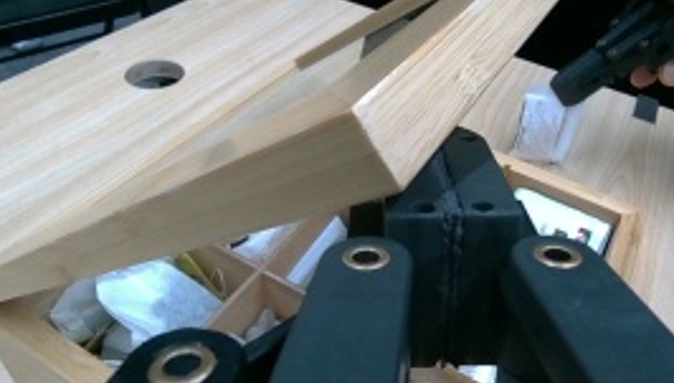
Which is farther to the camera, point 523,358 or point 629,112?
point 629,112

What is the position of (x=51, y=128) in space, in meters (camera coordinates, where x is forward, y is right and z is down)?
(0.438, -0.215, -0.048)

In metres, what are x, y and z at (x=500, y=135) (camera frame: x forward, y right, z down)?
(0.460, 0.140, -0.048)

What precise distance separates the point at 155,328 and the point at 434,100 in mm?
191

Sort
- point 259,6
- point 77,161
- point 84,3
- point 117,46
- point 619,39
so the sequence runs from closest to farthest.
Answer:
1. point 619,39
2. point 77,161
3. point 117,46
4. point 259,6
5. point 84,3

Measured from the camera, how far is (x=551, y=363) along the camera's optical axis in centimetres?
6.2

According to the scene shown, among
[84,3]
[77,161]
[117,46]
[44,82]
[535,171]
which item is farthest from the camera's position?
[84,3]

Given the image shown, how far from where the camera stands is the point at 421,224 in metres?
0.086

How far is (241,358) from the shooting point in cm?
6.3

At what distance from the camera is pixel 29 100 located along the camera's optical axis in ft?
1.515

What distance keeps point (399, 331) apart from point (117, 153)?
1.297 ft

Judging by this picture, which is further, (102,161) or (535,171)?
(102,161)

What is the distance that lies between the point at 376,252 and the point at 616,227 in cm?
25.1

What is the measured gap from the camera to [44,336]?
0.224 metres

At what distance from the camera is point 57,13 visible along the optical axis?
3.661 ft

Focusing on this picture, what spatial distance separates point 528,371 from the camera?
7.7 cm

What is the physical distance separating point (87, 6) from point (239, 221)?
1205mm

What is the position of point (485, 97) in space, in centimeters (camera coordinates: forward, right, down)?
(50.3, 13.9, -8.8)

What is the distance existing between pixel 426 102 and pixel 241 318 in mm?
184

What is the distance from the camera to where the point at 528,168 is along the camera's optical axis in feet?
1.022

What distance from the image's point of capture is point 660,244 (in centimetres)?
37.4

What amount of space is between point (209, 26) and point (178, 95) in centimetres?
12.7
